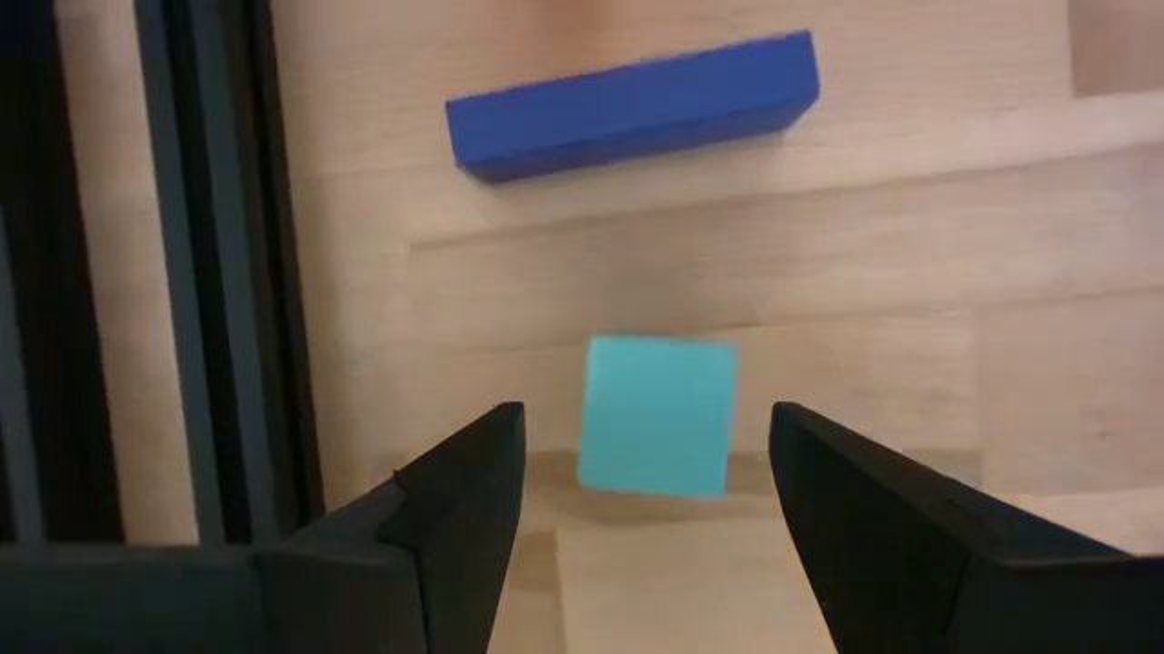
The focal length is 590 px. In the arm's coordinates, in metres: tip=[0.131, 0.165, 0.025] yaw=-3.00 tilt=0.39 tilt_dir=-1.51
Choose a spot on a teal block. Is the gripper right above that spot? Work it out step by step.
Teal block: pixel (659, 416)
Spot straight below the gripper: (637, 429)
Offset right in the picture ≈ 0.004 m
Offset up in the picture ≈ 0.002 m
Picture right, in the arm's axes = (cos(yaw), sin(yaw)) = (cos(-3.00), sin(-3.00)) = (-0.990, -0.141)
Picture up, in the arm's axes = (-sin(yaw), cos(yaw)) = (0.141, -0.990)
Move = offset right · picture right + offset up · picture up = 0.004 · (-0.990, -0.141) + 0.002 · (0.141, -0.990) = (-0.004, -0.003) m
New position = tip + move = (0.131, 0.165) + (-0.004, -0.003) = (0.127, 0.162) m
Length of the move = √((-0.004)² + (-0.003)²) = 0.005 m
Lined up (within 0.02 m)? 0.005 < 0.02, so yes
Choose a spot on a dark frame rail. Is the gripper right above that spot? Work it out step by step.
Dark frame rail: pixel (215, 273)
Spot straight below the gripper: (637, 429)
Offset right in the picture ≈ -0.090 m
Offset up in the picture ≈ 0.033 m
Picture right, in the arm's axes = (cos(yaw), sin(yaw)) = (cos(-3.00), sin(-3.00)) = (-0.990, -0.141)
Picture up, in the arm's axes = (-sin(yaw), cos(yaw)) = (0.141, -0.990)
Move = offset right · picture right + offset up · picture up = -0.090 · (-0.990, -0.141) + 0.033 · (0.141, -0.990) = (0.094, -0.020) m
New position = tip + move = (0.131, 0.165) + (0.094, -0.020) = (0.225, 0.145) m
Length of the move = √(0.094² + (-0.020)²) = 0.096 m
Lined up (within 0.02 m)? 0.096 ≥ 0.02, so no
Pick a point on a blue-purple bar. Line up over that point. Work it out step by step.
Blue-purple bar: pixel (633, 106)
Spot straight below the gripper: (637, 429)
Offset right in the picture ≈ 0.000 m
Offset up in the picture ≈ 0.067 m
Picture right, in the arm's axes = (cos(yaw), sin(yaw)) = (cos(-3.00), sin(-3.00)) = (-0.990, -0.141)
Picture up, in the arm's axes = (-sin(yaw), cos(yaw)) = (0.141, -0.990)
Move = offset right · picture right + offset up · picture up = 0.000 · (-0.990, -0.141) + 0.067 · (0.141, -0.990) = (0.009, -0.066) m
New position = tip + move = (0.131, 0.165) + (0.009, -0.066) = (0.140, 0.099) m
Length of the move = √(0.009² + (-0.066)²) = 0.067 m
Lined up already (within 0.02 m)? 0.067 ≥ 0.02, so no
